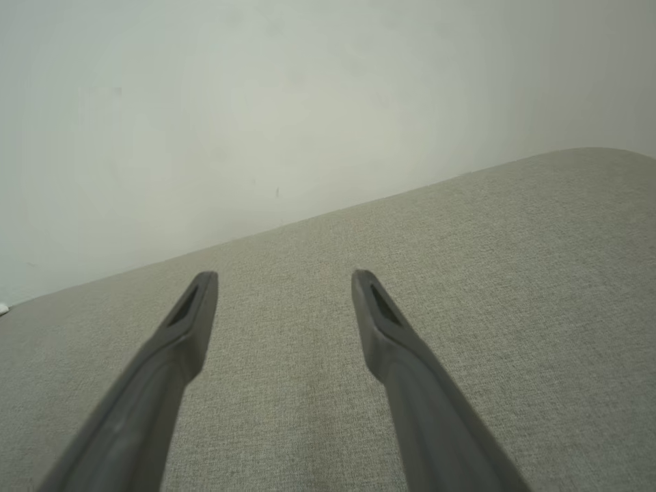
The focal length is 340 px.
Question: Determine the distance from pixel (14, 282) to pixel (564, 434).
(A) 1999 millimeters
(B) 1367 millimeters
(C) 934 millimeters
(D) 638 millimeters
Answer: (C) 934 millimeters

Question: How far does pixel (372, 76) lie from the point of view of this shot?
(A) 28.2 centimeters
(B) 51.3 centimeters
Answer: (B) 51.3 centimeters

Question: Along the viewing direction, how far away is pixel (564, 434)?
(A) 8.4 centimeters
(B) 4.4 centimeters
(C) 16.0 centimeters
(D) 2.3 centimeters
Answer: (C) 16.0 centimeters

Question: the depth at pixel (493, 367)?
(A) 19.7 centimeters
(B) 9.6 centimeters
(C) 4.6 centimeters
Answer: (A) 19.7 centimeters

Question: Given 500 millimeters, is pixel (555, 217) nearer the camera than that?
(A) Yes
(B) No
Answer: (A) Yes

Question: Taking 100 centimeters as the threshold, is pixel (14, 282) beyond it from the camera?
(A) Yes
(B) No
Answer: (B) No

